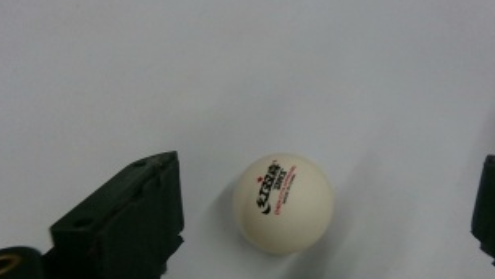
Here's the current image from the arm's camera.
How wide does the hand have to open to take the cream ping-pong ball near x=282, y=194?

3.6 centimeters

